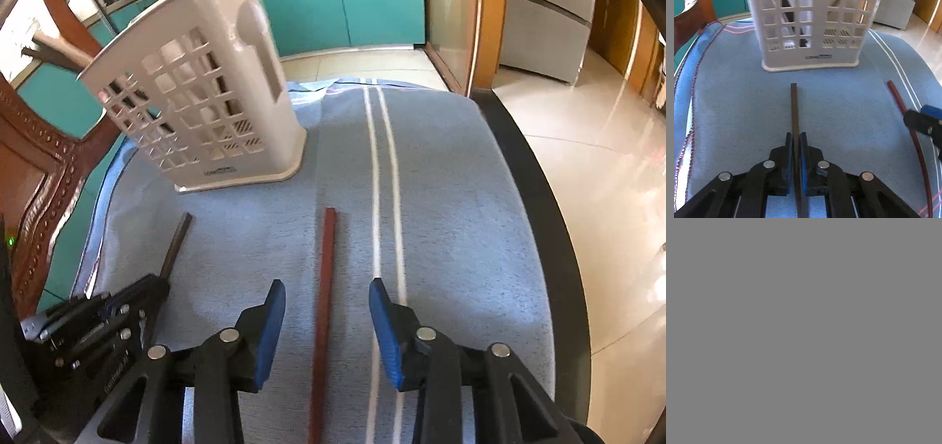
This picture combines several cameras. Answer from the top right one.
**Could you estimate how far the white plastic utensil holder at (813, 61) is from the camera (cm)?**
18.1 cm

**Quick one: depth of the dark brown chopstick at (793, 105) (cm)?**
15.3 cm

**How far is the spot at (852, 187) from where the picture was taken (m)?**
0.069 m

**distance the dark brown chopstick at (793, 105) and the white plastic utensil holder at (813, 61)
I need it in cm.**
6.9 cm

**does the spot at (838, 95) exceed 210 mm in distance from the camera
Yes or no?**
no

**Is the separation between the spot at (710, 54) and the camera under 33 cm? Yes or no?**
yes

